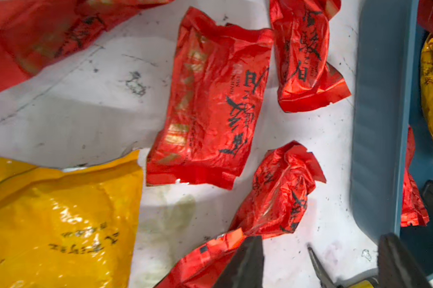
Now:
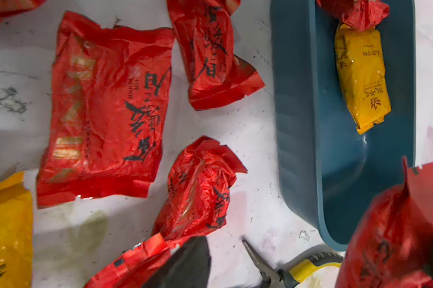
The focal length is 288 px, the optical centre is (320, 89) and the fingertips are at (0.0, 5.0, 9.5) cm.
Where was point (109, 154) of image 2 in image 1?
[208, 145]
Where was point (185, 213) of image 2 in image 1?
[266, 213]
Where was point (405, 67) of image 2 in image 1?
out of view
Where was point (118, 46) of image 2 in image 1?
[226, 43]
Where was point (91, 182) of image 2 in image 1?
[190, 168]
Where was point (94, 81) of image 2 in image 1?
[204, 74]
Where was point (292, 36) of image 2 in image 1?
[385, 46]
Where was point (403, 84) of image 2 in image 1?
out of view
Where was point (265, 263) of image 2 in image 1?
[327, 276]
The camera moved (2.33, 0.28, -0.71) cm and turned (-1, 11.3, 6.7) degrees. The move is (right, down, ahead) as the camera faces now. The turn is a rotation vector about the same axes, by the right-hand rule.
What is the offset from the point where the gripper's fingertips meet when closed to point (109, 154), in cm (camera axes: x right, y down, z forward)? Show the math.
Match in image 1: (208, 145)
Lens distortion: small
Without the rotation = (208, 145) rotated by (1, -11.3, -6.7) degrees = (145, 163)
Disparity in x = 145 - 109 = 36 px
Pixels from centre = 145 - 320 = -175 px
Depth = (focal length * move right - pixels from centre * move ahead) / disparity = (288 * 2.33 - (-175) * (-0.71)) / 36 = (671.04 - 124.25) / 36 = 546.79 / 36 = 15.2 cm
Right of the camera: about -11.2 cm
Down from the camera: about 3.2 cm
From the fingertips = (right, down, depth) - fingertips = (-11.2, 3.2, 15.2) - (0.0, 5.0, 9.5) = (-11.2, -1.8, 5.7) cm
Between the fingers? no
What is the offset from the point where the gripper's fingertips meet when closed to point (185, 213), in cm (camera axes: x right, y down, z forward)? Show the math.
Match in image 1: (266, 213)
Lens distortion: small
Without the rotation = (266, 213) rotated by (1, -11.3, -6.7) degrees = (221, 223)
Disparity in x = 221 - 185 = 36 px
Pixels from centre = 221 - 320 = -99 px
Depth = (focal length * move right - pixels from centre * move ahead) / disparity = (288 * 2.33 - (-99) * (-0.71)) / 36 = (671.04 - 70.29) / 36 = 600.75 / 36 = 16.7 cm
Right of the camera: about -7.8 cm
Down from the camera: about 6.7 cm
From the fingertips = (right, down, depth) - fingertips = (-7.8, 6.7, 16.7) - (0.0, 5.0, 9.5) = (-7.8, 1.7, 7.2) cm
Between the fingers? no
